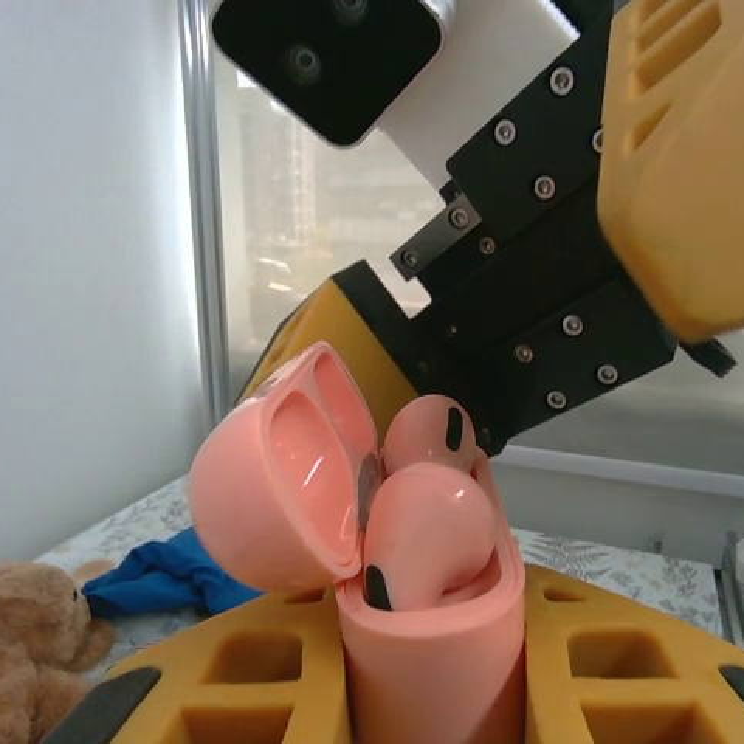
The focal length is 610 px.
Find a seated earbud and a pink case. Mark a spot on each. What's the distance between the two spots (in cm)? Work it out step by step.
Seated earbud: at (430, 535), depth: about 6.5 cm
Pink case: at (282, 484), depth: about 6.0 cm
Offset across the image: about 1.6 cm
Depth offset = 6.5 - 6.0 = 0.5 cm
Total distance = sqrt(offset across the image^2 + depth offset^2) = sqrt(1.6^2 + 0.5^2) = 1.7 cm
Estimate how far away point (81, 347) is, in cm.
73.7
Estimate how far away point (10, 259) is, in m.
0.643
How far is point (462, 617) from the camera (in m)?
0.061
